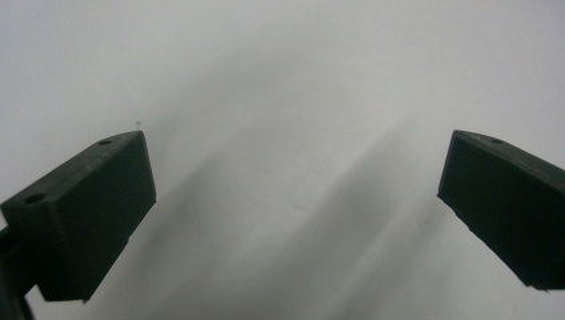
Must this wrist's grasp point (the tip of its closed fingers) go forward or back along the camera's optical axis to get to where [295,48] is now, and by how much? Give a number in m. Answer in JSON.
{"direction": "forward", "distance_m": 0.020}

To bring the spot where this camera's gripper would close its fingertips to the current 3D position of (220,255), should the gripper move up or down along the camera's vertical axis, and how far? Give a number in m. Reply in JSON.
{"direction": "down", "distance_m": 0.039}

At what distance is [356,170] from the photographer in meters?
0.118

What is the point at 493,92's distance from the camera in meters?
0.135

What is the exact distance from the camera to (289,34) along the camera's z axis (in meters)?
0.129

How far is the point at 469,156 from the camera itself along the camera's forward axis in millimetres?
77

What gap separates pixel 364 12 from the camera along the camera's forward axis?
137 mm

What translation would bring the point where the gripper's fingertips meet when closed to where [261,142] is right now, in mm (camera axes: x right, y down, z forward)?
(-13, -3, 8)

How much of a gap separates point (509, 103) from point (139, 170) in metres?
0.159

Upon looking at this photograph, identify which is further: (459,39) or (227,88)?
(459,39)

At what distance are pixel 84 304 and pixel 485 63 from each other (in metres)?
0.194

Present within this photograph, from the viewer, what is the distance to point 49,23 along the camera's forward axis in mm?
117

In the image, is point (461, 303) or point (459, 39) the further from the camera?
point (459, 39)

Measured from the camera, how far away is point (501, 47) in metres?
0.142

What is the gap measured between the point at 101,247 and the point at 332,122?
91 mm

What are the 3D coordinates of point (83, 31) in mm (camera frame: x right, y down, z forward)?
(-82, -53, 118)

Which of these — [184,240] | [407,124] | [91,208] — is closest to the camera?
[91,208]

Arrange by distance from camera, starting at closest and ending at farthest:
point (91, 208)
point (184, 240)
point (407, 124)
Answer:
point (91, 208) → point (184, 240) → point (407, 124)

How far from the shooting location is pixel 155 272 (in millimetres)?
100

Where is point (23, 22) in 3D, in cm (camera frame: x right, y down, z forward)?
(-10.4, -5.5, 11.5)

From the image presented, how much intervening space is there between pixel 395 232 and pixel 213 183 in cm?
7.3

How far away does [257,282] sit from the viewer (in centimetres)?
10.4

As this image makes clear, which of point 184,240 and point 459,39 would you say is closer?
point 184,240

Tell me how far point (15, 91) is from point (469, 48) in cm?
19.7

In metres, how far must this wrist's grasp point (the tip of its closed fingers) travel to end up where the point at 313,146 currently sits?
0.013

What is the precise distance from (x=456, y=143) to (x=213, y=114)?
85 millimetres

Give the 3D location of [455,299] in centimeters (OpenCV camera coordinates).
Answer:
(6.7, 5.4, 11.1)
